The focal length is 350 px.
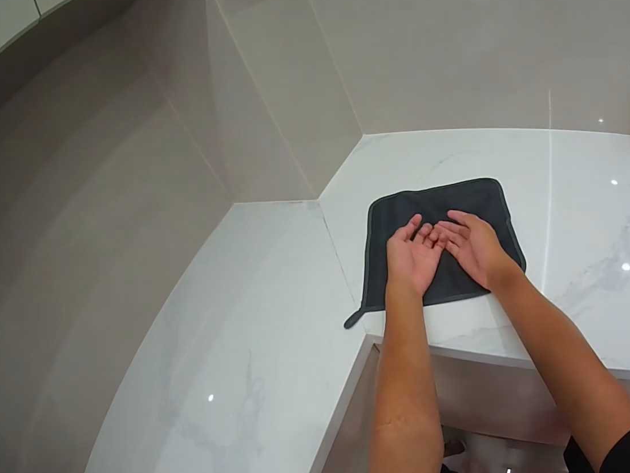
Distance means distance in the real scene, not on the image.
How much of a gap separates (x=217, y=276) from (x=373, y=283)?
39.8 cm

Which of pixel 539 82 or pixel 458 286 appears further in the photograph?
pixel 539 82

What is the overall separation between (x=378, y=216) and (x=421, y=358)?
36.6 cm

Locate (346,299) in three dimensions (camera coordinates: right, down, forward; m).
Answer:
(0.053, 0.106, 0.592)

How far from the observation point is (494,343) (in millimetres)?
419

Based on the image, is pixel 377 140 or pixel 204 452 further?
pixel 377 140

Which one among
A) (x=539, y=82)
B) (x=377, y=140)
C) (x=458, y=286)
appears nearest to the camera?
(x=458, y=286)

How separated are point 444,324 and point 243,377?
0.356 meters

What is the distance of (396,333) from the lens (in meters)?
0.425

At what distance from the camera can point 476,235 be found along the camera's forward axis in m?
0.474

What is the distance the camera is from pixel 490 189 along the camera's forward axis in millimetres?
611

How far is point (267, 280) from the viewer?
72.0 cm

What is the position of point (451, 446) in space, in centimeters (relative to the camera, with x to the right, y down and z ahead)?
(40.4, 67.7, 91.9)

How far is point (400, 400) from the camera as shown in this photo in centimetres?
32.8

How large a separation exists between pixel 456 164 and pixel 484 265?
334 millimetres

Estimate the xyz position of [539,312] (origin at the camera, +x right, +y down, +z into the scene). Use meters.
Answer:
(0.248, 0.084, 0.329)

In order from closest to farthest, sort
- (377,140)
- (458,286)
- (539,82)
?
1. (458,286)
2. (539,82)
3. (377,140)

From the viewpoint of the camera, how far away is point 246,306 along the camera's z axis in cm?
69.7

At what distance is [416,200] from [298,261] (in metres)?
0.266

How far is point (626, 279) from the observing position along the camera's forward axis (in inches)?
14.24

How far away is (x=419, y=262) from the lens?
1.735ft

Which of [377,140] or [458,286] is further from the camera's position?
[377,140]

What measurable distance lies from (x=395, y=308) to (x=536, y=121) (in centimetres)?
60.5
